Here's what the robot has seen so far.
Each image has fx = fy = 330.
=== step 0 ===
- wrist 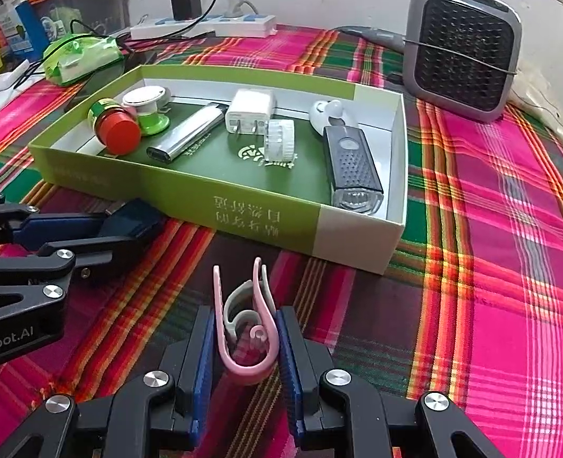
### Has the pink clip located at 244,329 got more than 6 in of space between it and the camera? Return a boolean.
false

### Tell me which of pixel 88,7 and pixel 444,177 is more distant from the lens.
pixel 88,7

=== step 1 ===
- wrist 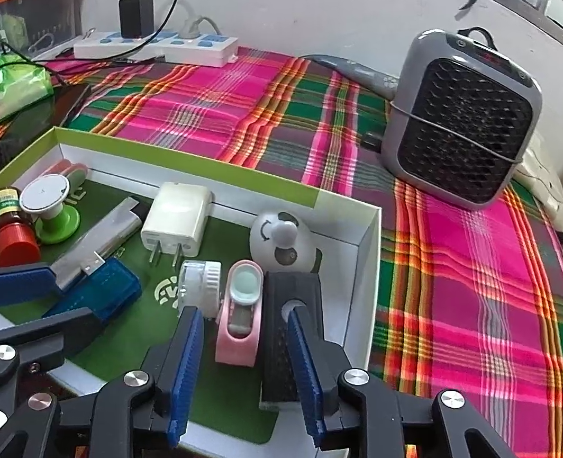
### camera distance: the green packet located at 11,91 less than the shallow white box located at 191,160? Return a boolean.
false

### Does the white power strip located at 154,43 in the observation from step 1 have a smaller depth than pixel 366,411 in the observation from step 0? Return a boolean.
false

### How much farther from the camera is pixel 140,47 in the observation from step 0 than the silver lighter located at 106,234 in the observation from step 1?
10.3 in

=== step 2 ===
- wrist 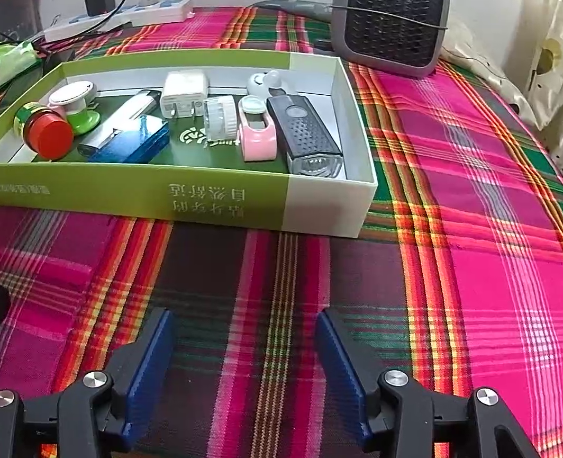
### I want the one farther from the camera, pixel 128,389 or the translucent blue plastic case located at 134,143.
the translucent blue plastic case located at 134,143

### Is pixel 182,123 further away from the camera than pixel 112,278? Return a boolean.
true

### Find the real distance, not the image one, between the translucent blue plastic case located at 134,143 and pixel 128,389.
about 5.4 in

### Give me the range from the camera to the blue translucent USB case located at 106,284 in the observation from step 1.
about 5.5 in

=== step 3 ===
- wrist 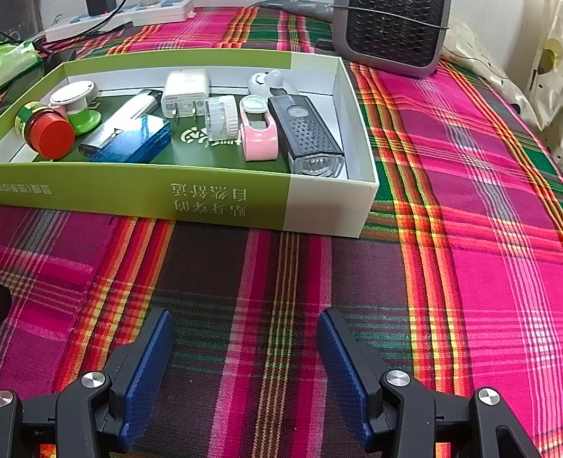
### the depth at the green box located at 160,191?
about 5.3 in

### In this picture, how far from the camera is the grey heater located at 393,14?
about 9.8 in

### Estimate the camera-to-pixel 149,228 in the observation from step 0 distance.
about 6.0 in

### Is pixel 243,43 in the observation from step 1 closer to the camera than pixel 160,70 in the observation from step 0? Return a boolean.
false

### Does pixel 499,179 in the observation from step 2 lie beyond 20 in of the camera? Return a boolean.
false

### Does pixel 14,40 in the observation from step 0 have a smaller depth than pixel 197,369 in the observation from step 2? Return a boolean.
false

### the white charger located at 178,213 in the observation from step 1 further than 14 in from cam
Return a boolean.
false

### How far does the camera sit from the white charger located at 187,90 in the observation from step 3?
about 7.8 in

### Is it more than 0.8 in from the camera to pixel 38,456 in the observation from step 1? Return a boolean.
true

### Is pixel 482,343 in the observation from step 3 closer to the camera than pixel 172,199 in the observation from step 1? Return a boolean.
true

